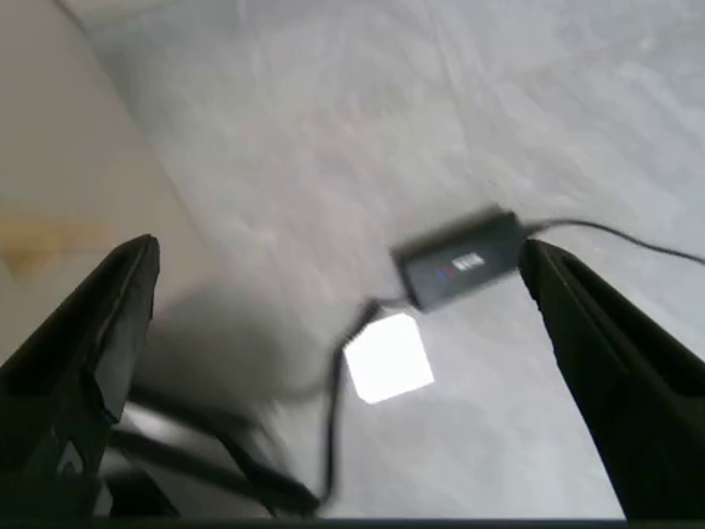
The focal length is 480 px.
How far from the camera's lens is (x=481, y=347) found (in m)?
0.815

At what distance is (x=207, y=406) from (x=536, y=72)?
74.7cm

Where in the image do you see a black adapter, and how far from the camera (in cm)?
[457,262], 75.3 cm

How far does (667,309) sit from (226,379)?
74.4cm

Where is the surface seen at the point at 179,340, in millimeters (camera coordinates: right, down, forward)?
(-275, 120, 743)

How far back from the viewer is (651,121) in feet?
2.653

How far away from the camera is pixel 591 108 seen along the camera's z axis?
79.3 centimetres

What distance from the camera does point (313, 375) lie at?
78.6 cm

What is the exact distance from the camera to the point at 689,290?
852 millimetres

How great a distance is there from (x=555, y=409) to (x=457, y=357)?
198 millimetres

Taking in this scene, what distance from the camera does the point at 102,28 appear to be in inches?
27.03

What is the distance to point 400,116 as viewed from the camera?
760mm

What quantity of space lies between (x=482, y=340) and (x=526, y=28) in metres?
0.501

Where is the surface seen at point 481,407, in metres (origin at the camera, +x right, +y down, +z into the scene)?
(0.214, 0.241, 0.830)

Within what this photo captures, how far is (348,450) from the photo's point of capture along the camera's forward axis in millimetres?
812
